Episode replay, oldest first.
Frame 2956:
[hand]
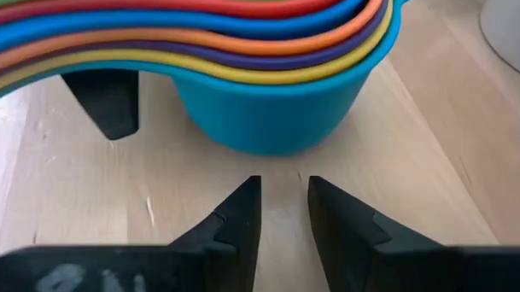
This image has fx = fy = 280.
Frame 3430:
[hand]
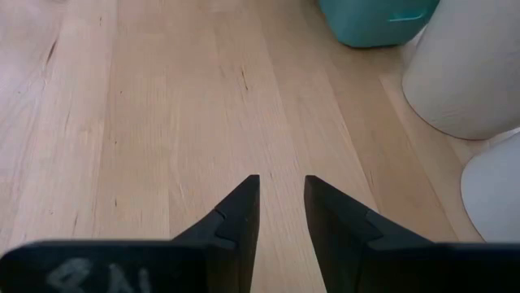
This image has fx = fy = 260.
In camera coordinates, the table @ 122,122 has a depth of 20.4 centimeters.
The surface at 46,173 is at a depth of 18.2 centimeters.
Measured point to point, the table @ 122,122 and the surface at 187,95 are 5.5 centimeters apart.
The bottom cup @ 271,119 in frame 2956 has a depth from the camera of 8.8 centimeters.
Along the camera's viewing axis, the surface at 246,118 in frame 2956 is 9.0 centimeters out.
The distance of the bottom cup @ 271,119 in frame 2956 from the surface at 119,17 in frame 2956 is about 4.9 centimeters.
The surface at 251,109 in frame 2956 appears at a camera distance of 8.4 centimeters.
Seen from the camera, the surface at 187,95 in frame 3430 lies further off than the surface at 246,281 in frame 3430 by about 15.0 centimeters.
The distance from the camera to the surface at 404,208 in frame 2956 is 11.4 centimeters.
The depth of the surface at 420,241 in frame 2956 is 6.0 centimeters.
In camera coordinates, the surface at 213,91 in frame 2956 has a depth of 7.9 centimeters.
